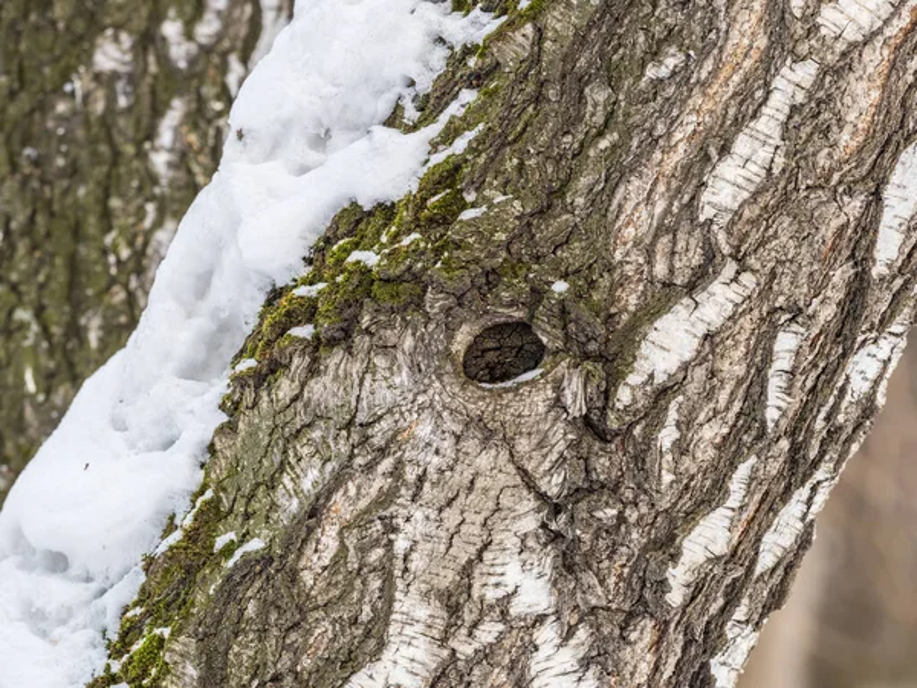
How far back from the lens is the dark knot in bark?
Options: 0.496 m | 1.733 m | 0.753 m | 1.142 m
Answer:
0.753 m
In the real world, how long is the dark knot in bark?
Options: 0.048 m | 0.019 m | 0.031 m
Answer:
0.048 m
